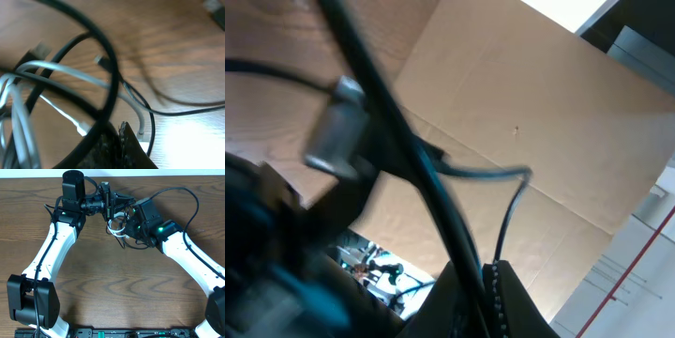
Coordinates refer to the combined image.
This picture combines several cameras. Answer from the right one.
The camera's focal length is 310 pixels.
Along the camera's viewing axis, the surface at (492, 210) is 35 in out.
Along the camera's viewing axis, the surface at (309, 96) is 22 in out.
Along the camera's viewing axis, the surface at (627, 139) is 31 in out.
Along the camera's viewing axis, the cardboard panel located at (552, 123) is 33 in out.
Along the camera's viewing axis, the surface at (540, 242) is 35 in out.
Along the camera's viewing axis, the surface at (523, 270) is 36 in out.
